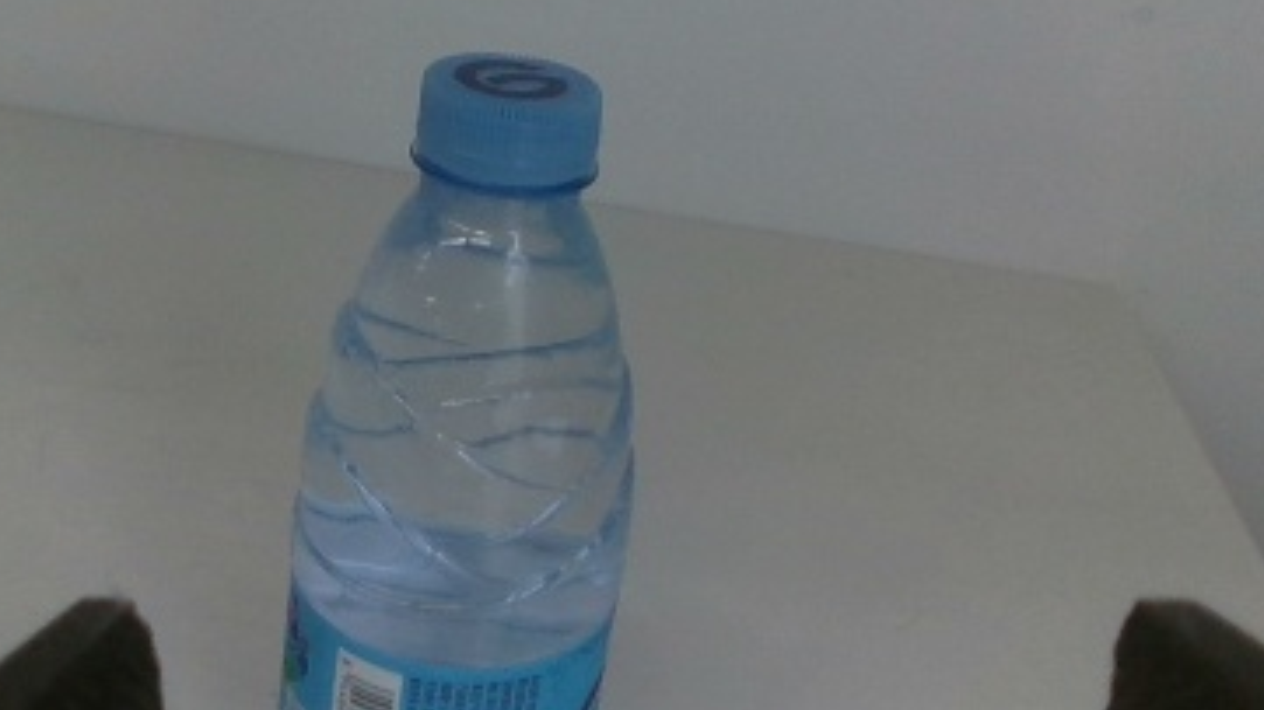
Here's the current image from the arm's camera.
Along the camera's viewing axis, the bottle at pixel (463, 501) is 275 millimeters out.
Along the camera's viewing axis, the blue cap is 265 millimeters out.
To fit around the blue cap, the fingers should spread 30 millimeters.
